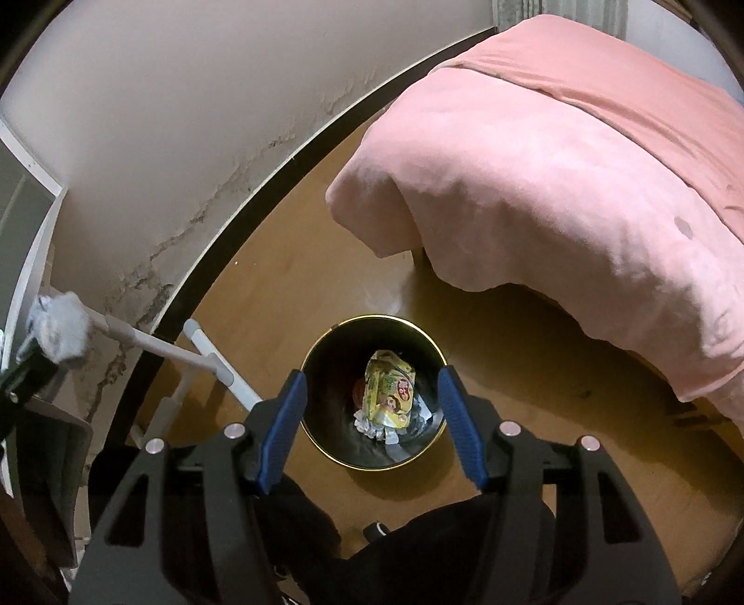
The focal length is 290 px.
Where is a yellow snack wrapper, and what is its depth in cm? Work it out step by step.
Pixel: (388, 377)
Edges: (385, 426), (392, 351)
Apparent size = sqrt((392 - 385)**2 + (426 - 351)**2) = 75 px
Physical size ~ 14.6 cm
Distance = focal length * physical size / apparent size = 290 * 14.6 / 75 = 56.5 cm
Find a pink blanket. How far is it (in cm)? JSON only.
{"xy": [512, 185], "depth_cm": 27.4}
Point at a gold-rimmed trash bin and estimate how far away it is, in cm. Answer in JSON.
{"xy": [334, 364], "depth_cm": 52.7}
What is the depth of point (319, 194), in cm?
96.5
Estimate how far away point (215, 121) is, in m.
0.632
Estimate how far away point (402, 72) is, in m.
1.110
